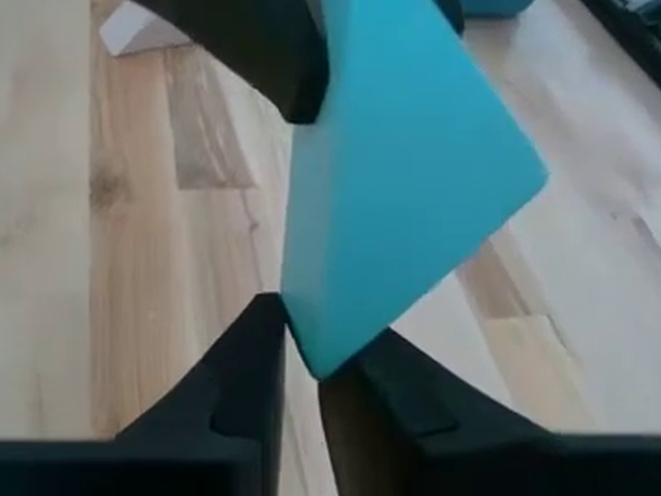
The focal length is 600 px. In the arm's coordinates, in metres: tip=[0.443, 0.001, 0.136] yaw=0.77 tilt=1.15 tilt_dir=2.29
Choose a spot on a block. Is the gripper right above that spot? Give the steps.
Block: at (385, 156)
Spot straight below the gripper: (300, 314)
Offset right in the picture ≈ 0.004 m
Offset up in the picture ≈ 0.000 m
Picture right, in the arm's axes = (cos(yaw), sin(yaw)) = (cos(0.77), sin(0.77)) = (0.718, 0.696)
Picture up, in the arm's axes = (-sin(yaw), cos(yaw)) = (-0.696, 0.718)
Move = offset right · picture right + offset up · picture up = 0.004 · (0.718, 0.696) + 0.000 · (-0.696, 0.718) = (0.003, 0.003) m
Goal = tip + move = (0.443, 0.001) + (0.003, 0.003) = (0.446, 0.004) m
Length of the move = √(0.003² + 0.003²) = 0.004 m
Lined up (within 0.02 m)? 0.004 < 0.02, so yes
